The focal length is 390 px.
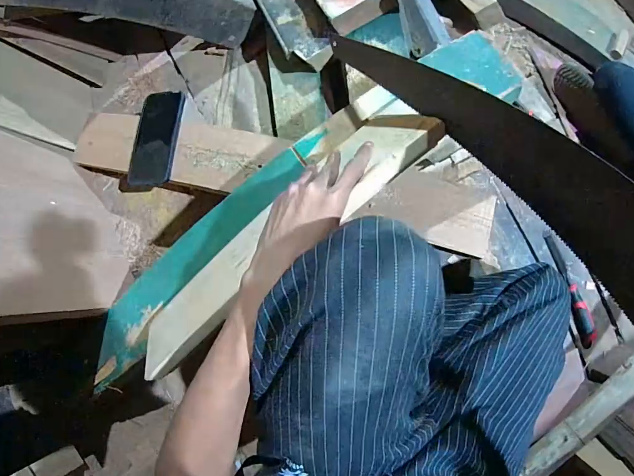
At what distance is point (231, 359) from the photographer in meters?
0.319

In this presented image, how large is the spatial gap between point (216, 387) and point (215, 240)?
0.229 metres

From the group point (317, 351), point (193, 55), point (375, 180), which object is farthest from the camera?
point (193, 55)

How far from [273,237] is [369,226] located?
10.0 cm

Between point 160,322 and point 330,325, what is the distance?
0.306 metres

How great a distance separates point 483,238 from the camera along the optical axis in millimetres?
523

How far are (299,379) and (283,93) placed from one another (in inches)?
20.69

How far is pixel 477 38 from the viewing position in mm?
430

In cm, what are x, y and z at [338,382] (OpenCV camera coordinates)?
(1.4, 10.6, 27.0)

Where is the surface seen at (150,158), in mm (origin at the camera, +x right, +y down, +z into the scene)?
(-274, -134, 583)

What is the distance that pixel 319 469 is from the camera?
31.5cm

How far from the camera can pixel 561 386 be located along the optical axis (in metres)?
0.533

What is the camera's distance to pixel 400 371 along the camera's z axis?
27.2 centimetres

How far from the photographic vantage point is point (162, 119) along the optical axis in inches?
23.38

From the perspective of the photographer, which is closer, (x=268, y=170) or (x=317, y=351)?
(x=317, y=351)

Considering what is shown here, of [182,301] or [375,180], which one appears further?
[182,301]

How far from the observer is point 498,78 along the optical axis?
41.4 centimetres

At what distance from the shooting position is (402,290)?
0.245m

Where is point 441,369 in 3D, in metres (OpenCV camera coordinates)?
(0.166, 0.176, 0.477)

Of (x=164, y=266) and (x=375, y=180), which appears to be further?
(x=164, y=266)

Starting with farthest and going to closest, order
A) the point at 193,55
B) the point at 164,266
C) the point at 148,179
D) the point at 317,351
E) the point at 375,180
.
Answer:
the point at 193,55 → the point at 148,179 → the point at 164,266 → the point at 375,180 → the point at 317,351

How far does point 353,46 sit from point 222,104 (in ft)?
1.298

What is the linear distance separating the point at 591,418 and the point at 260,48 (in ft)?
3.115
